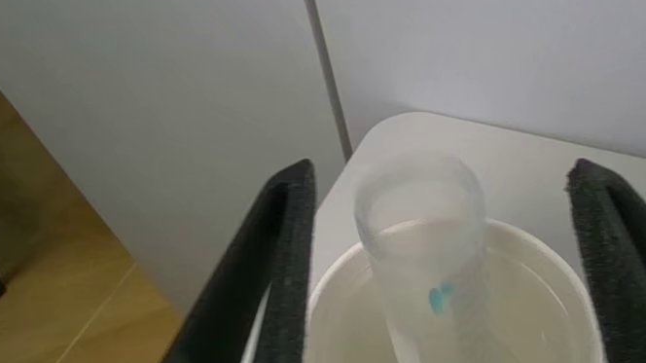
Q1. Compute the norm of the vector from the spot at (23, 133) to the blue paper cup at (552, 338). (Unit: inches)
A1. Just about 68.6 in.

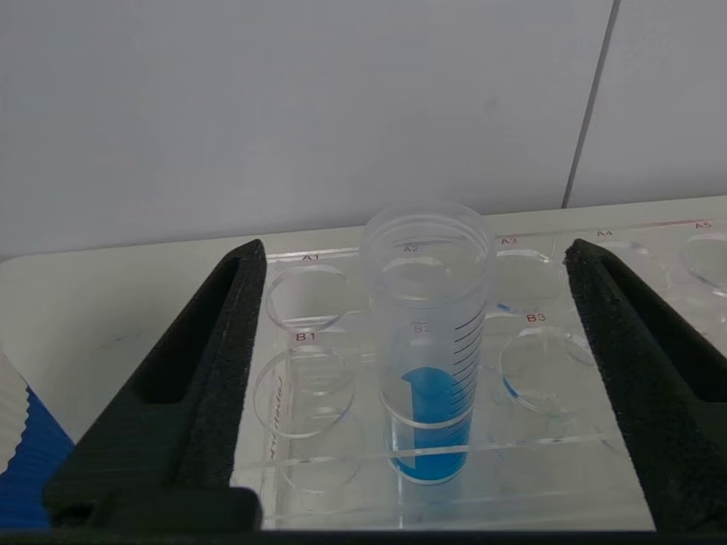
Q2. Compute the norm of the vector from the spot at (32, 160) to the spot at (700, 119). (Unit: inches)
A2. Just about 14.8 in.

